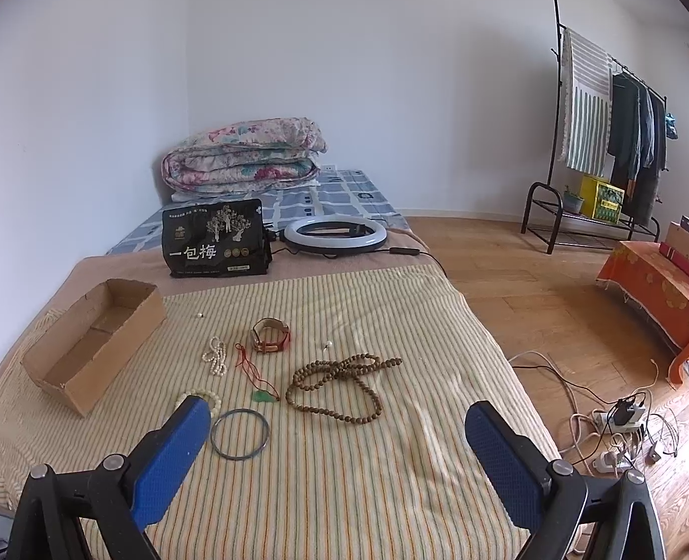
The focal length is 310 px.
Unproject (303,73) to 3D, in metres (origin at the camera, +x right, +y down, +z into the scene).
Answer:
(-0.220, -1.198, 1.476)

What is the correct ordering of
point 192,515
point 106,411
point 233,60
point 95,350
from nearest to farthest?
point 192,515, point 106,411, point 95,350, point 233,60

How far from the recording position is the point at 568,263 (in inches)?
58.40

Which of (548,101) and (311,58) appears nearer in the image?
(311,58)

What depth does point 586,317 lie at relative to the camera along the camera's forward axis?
3.401ft

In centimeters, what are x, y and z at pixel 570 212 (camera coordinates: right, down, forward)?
(145.8, -47.6, 157.1)

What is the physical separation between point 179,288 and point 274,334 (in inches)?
11.03

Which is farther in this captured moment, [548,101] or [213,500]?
[548,101]

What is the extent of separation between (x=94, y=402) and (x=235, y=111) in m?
1.709

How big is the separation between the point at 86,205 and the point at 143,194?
39.8cm

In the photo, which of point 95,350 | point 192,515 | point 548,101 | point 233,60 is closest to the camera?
point 192,515

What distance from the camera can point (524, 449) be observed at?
0.220 ft

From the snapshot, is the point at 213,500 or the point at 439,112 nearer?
the point at 213,500

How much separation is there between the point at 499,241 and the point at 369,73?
4.114 feet

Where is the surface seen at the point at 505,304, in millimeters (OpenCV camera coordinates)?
(650, 85, 1122)

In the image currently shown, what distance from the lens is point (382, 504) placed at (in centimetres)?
23.6

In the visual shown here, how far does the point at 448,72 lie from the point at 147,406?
209.5 centimetres

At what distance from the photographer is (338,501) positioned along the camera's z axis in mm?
239

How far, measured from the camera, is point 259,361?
1.326ft

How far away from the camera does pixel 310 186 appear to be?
4.517 ft

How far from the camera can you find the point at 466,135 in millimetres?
1734

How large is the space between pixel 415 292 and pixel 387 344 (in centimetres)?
15.3

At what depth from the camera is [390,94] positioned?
5.206ft
